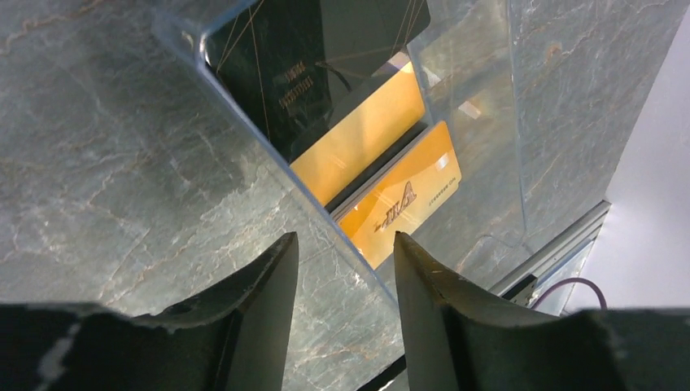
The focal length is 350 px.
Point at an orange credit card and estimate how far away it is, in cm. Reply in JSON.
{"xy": [417, 182], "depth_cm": 20.3}
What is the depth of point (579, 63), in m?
0.29
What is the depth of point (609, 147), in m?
0.44
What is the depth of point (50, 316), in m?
0.03
